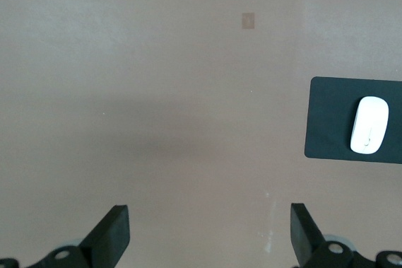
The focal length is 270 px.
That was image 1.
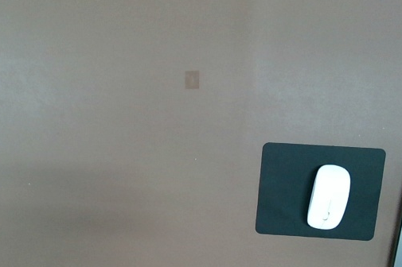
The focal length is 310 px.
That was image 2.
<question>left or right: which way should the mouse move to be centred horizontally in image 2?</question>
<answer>left</answer>
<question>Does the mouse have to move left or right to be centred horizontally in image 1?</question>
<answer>left</answer>
